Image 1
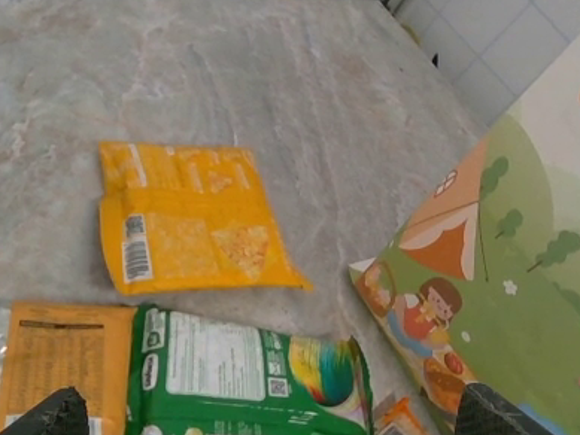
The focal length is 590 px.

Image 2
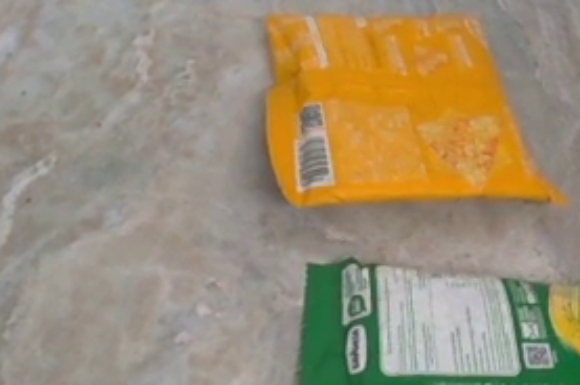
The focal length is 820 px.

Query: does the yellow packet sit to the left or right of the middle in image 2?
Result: right
